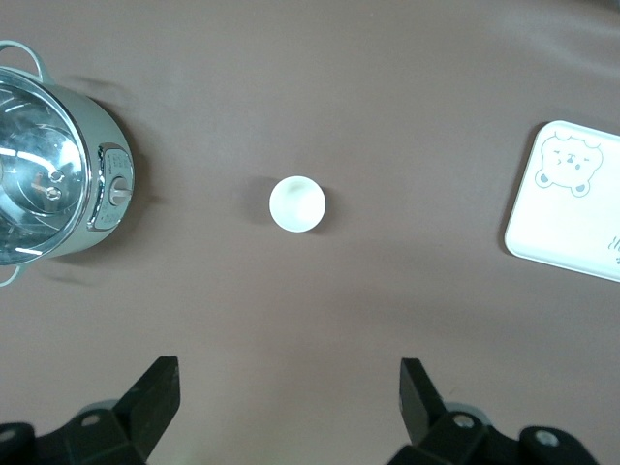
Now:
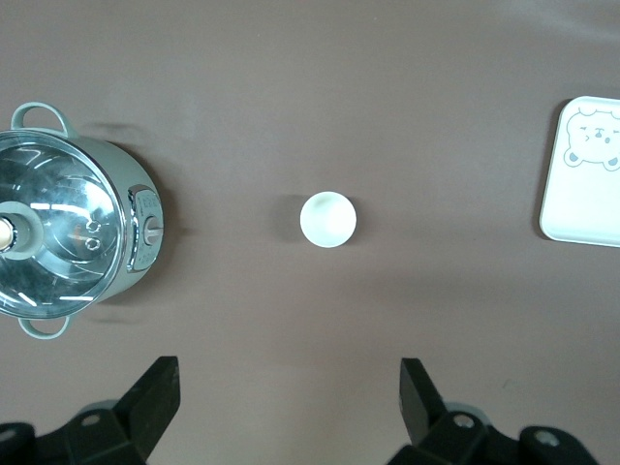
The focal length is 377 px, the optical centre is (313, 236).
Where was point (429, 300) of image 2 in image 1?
[389, 300]
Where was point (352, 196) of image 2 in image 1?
[325, 186]
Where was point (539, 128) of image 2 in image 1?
[515, 145]
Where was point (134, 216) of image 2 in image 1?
[101, 174]
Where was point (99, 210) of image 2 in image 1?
[69, 165]
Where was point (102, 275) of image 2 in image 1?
[59, 229]
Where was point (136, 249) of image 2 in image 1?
[99, 208]
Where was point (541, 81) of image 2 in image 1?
[522, 101]
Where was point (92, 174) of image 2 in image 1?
[65, 126]
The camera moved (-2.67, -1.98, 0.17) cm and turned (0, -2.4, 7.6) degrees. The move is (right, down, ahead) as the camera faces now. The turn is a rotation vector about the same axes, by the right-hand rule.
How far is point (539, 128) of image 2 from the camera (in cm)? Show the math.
In image 1: (515, 145)
Lens distortion: small
Without the rotation = (515, 145) rotated by (0, 2.4, -7.6) degrees = (521, 115)
Shift in x = 521 - 539 = -18 px
Pixels from centre = 521 - 313 = 208 px
Depth = (focal length · move right - pixels from centre · move ahead) / shift = (377 · (-2.67) - 208 · 0.17) / (-18) = (-1006.59 - 35.36) / (-18) = -1041.95 / (-18) = 57.9 cm
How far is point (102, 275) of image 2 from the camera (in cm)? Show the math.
In image 1: (59, 229)
Lens distortion: small
Without the rotation = (59, 229) rotated by (0, 2.4, -7.6) degrees = (83, 261)
Shift in x = 83 - 102 = -19 px
Pixels from centre = 83 - 313 = -230 px
Depth = (focal length · move right - pixels from centre · move ahead) / shift = (377 · (-2.67) - (-230) · 0.17) / (-19) = (-1006.59 - (-39.1)) / (-19) = -967.49 / (-19) = 50.9 cm
